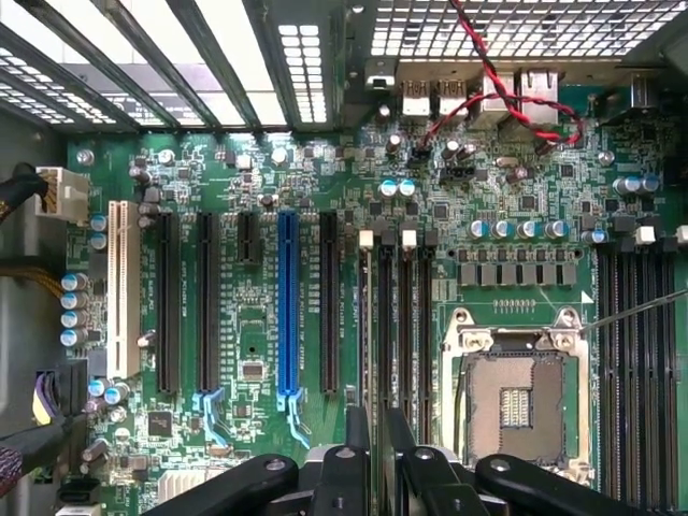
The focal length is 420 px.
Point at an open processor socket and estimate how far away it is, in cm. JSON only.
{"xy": [515, 404], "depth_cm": 21.7}
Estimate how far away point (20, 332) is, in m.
0.195
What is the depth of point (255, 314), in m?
0.218
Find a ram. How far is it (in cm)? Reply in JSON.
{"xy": [367, 344], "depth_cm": 21.4}
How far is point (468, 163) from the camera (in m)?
0.218
